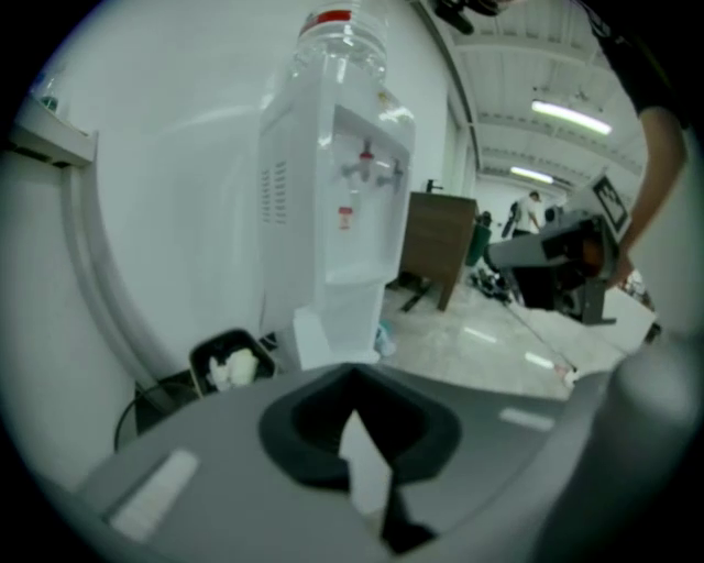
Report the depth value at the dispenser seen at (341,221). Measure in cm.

Approx. 30.1 centimetres

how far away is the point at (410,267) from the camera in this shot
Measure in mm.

Approx. 1147 millimetres

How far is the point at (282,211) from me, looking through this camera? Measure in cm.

Approx. 28.5 centimetres

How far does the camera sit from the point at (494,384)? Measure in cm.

Approx. 53.8 centimetres

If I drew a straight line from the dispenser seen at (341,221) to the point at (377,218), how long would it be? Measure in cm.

Approx. 12.0 centimetres

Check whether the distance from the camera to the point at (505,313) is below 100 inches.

Yes

